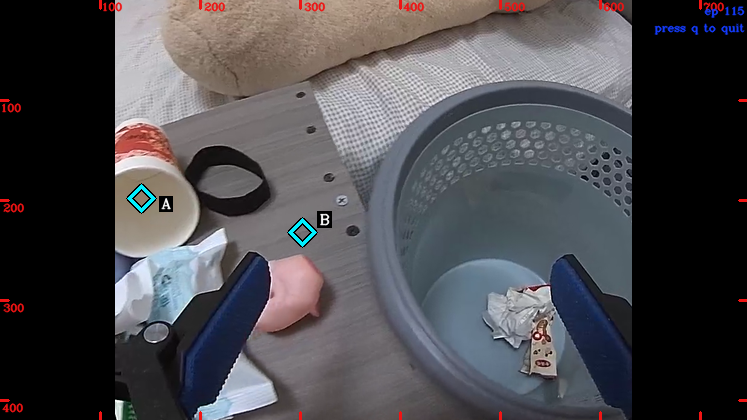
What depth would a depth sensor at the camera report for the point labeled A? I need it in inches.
Approx. 7.7 inches.
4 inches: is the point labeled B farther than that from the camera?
Yep.
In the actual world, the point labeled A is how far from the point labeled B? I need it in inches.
Approx. 4.2 inches.
